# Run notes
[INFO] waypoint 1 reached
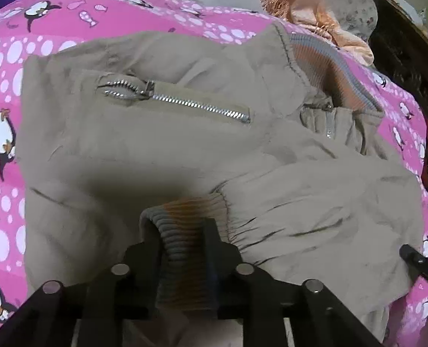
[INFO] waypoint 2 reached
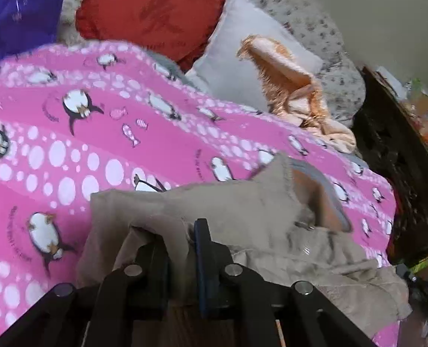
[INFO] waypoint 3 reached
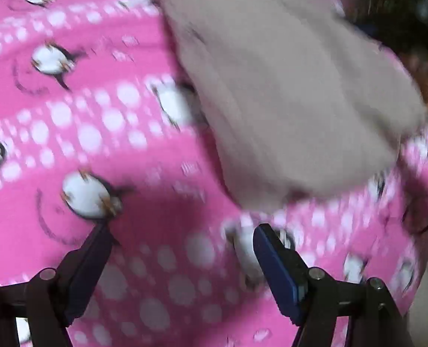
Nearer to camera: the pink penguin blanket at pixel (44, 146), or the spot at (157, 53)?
The pink penguin blanket at pixel (44, 146).

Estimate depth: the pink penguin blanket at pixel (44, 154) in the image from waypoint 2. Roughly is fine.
Approximately 7 inches.

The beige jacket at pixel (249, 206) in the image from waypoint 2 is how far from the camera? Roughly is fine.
Approximately 9 inches.

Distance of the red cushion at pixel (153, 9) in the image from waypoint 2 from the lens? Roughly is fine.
Approximately 19 inches.

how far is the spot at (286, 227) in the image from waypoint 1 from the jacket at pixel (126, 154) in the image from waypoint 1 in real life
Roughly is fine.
Approximately 4 inches.

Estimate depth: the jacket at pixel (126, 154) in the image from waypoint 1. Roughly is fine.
Approximately 5 inches.

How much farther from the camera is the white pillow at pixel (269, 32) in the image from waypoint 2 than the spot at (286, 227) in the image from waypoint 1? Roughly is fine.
17 inches.

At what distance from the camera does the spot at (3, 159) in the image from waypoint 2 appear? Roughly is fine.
Approximately 6 inches.

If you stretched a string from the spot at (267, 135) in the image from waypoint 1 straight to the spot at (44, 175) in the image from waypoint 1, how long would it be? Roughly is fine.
Approximately 6 inches.

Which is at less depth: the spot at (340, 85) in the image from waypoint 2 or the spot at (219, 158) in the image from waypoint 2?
The spot at (219, 158) in the image from waypoint 2.

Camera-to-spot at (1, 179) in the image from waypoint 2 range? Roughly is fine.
Approximately 6 inches.

